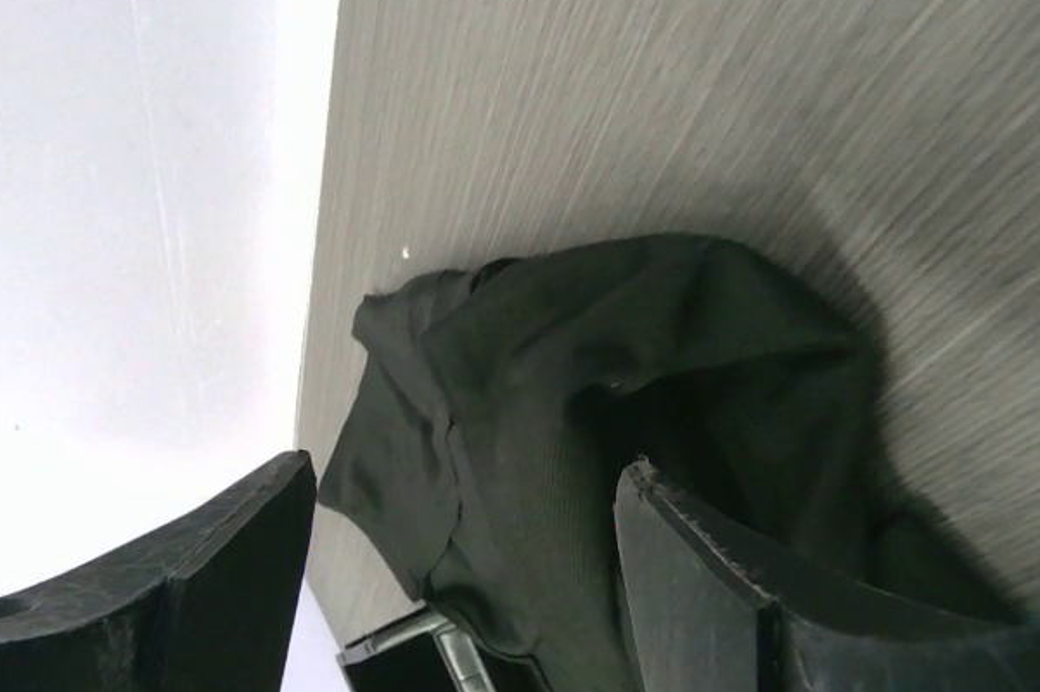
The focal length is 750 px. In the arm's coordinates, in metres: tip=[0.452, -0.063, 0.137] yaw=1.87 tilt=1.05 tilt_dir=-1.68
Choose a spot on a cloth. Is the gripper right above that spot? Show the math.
Cloth: at (584, 358)
Going straight down, the gripper lands at: (780, 355)
Error right in the image ≈ -0.026 m
Error up in the image ≈ 0.000 m
Image right, in the arm's axes = (cos(yaw), sin(yaw)) = (cos(1.87), sin(1.87)) = (-0.295, 0.956)
Image up, in the arm's axes = (-sin(yaw), cos(yaw)) = (-0.956, -0.295)
Move = error right × image right + error up × image up = -0.026 × (-0.295, 0.956) + 0.000 × (-0.956, -0.295) = (0.008, -0.025) m
Target = tip + move = (0.452, -0.063) + (0.008, -0.025) = (0.460, -0.088) m
Length of the move = √(0.008² + (-0.025)²) = 0.026 m
Lined up (within 0.02 m)? 0.026 ≥ 0.02, so no
